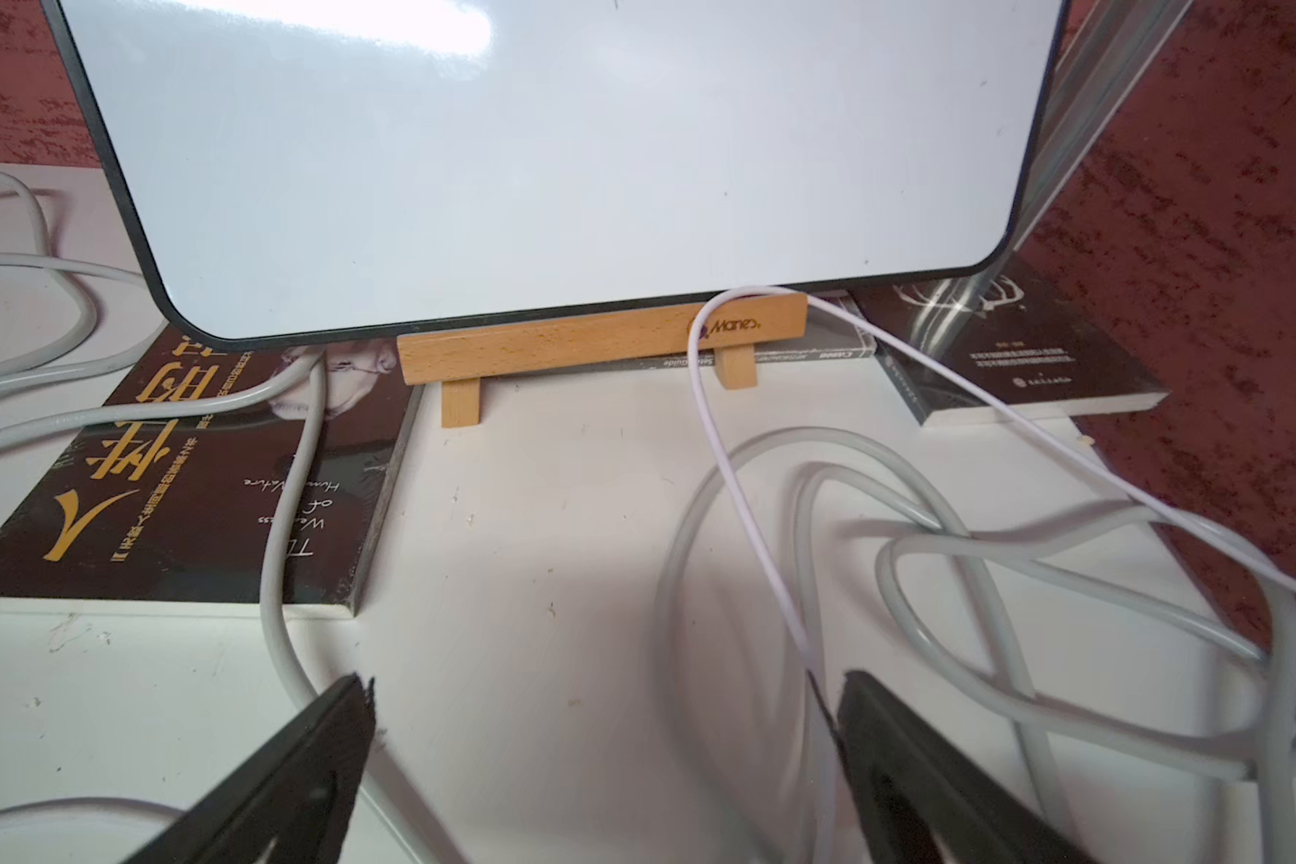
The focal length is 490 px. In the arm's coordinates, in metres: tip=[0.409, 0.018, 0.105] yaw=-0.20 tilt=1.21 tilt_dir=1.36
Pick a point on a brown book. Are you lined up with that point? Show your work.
Brown book: pixel (139, 526)
Going straight down, the gripper lands at: (591, 784)
Error right in the picture ≈ -0.184 m
Error up in the picture ≈ 0.076 m
Picture right, in the arm's axes = (cos(yaw), sin(yaw)) = (cos(-0.20), sin(-0.20)) = (0.980, -0.199)
Picture up, in the arm's axes = (-sin(yaw), cos(yaw)) = (0.199, 0.980)
Move = error right × picture right + error up × picture up = -0.184 × (0.980, -0.199) + 0.076 × (0.199, 0.980) = (-0.165, 0.111) m
New position = tip + move = (0.409, 0.018) + (-0.165, 0.111) = (0.244, 0.129) m
Length of the move = √((-0.165)² + 0.111²) = 0.199 m
Lined up (within 0.02 m)? 0.199 ≥ 0.02, so no
